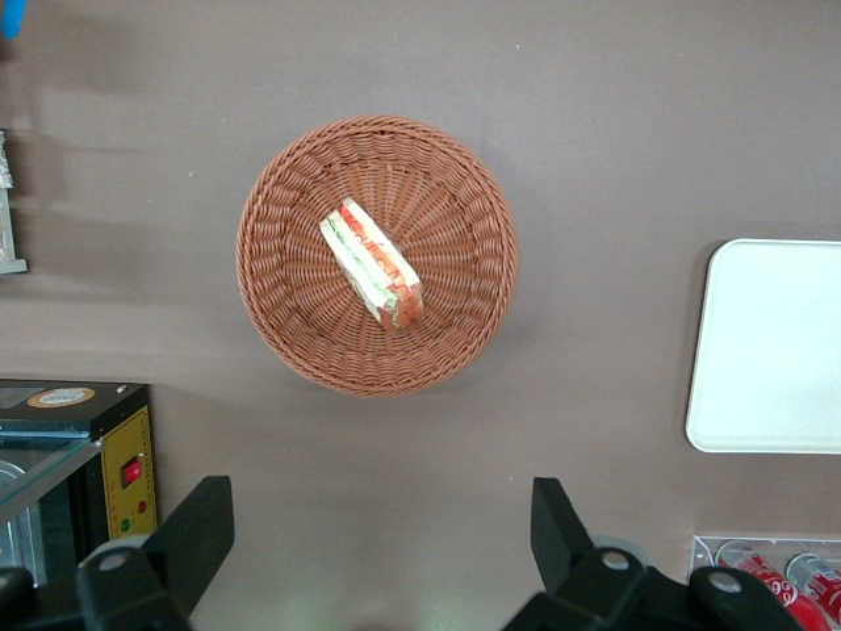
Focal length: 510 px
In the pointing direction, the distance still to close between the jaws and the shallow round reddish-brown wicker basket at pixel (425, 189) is 42.8 centimeters.
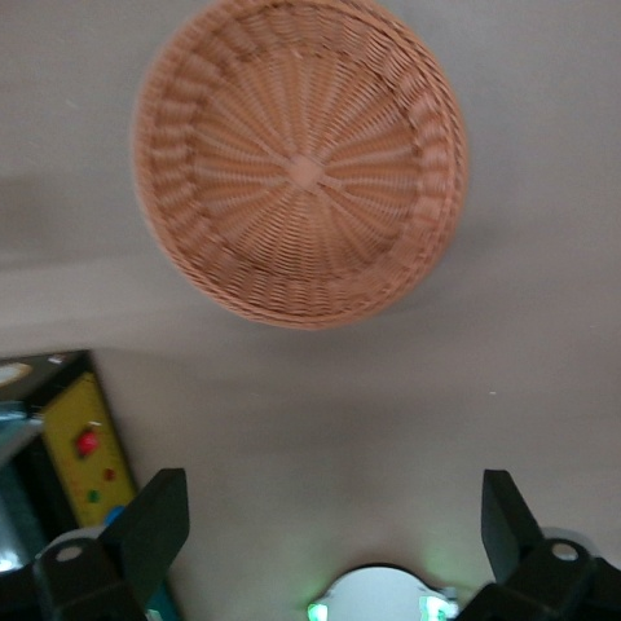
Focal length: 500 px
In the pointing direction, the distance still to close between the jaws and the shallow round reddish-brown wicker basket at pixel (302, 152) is 35.0 centimeters.
